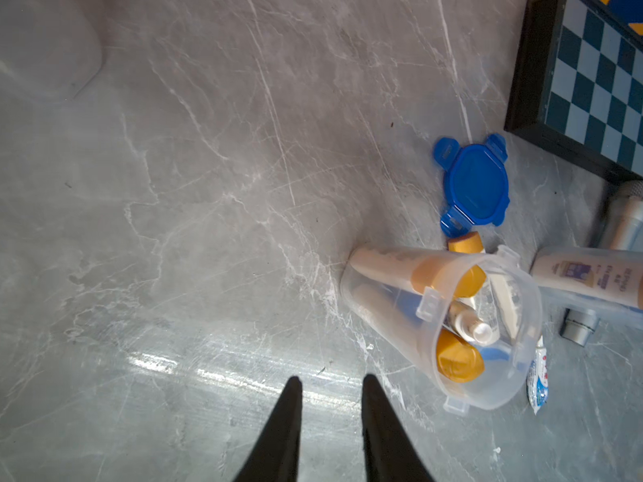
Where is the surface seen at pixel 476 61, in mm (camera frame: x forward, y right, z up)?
(297, 178, 192)

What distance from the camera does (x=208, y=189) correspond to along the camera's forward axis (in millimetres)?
224

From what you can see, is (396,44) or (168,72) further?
(396,44)

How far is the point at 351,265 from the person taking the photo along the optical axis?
0.258 metres

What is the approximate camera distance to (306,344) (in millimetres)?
258

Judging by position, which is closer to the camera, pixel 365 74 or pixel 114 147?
pixel 114 147

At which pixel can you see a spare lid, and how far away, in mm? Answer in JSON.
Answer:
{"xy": [475, 183], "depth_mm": 295}

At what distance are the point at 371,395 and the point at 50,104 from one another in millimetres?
263

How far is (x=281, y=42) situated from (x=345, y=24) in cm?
6.5

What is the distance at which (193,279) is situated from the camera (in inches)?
8.87

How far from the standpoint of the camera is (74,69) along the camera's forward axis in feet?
0.633

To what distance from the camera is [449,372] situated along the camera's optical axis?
15.8 cm

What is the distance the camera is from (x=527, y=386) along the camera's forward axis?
355 mm

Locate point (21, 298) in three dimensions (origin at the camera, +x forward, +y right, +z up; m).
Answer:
(0.194, -0.205, -0.037)

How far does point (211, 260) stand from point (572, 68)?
43.3cm

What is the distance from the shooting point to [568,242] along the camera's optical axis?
1.201 feet

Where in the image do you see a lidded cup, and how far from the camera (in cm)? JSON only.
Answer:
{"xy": [608, 284], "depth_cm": 26.8}

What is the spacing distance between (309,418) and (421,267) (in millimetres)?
193

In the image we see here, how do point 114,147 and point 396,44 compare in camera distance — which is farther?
point 396,44
